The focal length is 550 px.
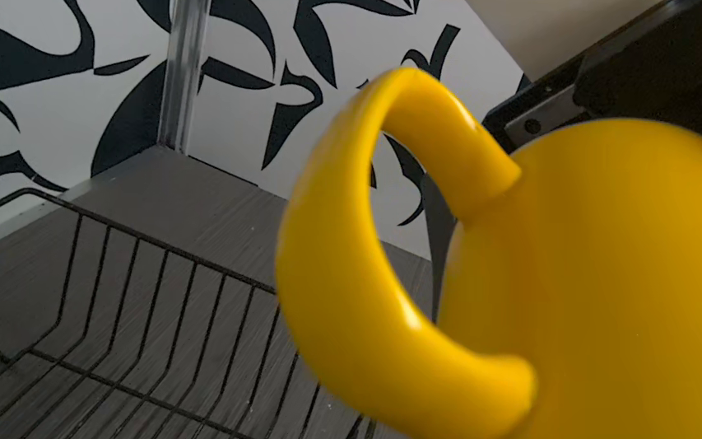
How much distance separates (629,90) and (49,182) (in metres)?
0.74

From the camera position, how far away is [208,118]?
89.5 centimetres

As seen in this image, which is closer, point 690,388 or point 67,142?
point 690,388

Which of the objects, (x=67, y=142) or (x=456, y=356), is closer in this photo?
(x=456, y=356)

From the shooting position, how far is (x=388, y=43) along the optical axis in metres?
0.75

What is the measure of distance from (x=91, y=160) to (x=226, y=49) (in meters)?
0.23

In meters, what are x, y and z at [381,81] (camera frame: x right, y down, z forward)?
(0.005, -0.019, 0.079)

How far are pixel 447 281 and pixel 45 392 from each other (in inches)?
19.07

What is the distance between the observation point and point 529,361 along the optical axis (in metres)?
0.07

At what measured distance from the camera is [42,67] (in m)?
0.65

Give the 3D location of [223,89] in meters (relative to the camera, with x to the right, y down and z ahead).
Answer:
(-0.190, -0.191, 0.867)

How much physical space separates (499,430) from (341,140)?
0.04 m

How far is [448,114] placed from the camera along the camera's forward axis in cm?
8.8

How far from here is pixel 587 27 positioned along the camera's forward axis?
0.15 m

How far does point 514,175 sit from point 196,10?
0.81 m

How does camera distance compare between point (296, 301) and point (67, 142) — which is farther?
point (67, 142)

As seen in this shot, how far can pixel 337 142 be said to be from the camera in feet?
0.23

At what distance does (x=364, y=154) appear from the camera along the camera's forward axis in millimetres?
67

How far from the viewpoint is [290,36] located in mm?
797

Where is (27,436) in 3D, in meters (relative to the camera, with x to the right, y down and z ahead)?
(-0.234, 0.147, 0.456)

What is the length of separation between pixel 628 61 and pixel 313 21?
68.9cm
